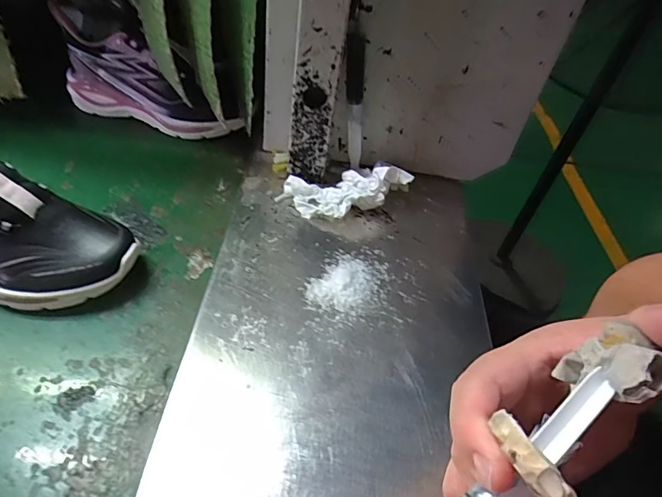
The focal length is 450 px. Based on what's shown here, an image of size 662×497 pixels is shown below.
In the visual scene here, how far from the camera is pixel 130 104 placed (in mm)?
526

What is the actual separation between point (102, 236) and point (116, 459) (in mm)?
172

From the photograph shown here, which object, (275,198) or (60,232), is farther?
(275,198)

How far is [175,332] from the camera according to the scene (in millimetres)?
371

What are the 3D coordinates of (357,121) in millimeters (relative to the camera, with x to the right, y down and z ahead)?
(26, -126, 452)

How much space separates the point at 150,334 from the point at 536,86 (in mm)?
415

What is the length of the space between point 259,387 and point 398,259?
0.175 metres

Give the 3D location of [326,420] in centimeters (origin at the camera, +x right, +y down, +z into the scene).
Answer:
(-0.3, 11.7, 30.8)

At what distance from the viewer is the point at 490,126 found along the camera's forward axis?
46.1 cm

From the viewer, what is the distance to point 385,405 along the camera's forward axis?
12.66 inches

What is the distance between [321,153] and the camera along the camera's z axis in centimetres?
45.2

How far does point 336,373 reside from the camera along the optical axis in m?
0.334

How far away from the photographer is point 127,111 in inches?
21.05

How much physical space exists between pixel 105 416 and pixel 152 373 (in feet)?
0.138

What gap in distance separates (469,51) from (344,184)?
16.4cm

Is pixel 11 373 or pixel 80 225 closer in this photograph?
pixel 11 373

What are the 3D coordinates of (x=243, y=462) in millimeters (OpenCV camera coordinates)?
(-55, 134, 284)

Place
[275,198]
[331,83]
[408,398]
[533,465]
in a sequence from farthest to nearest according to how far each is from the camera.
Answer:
[275,198], [331,83], [408,398], [533,465]

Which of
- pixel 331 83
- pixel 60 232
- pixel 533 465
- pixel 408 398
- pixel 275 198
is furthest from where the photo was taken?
pixel 275 198

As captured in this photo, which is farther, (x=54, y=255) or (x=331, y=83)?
(x=331, y=83)

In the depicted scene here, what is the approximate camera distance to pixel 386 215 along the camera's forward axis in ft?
1.499

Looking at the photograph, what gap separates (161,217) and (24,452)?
23.0 centimetres

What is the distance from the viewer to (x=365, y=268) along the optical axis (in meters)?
0.408
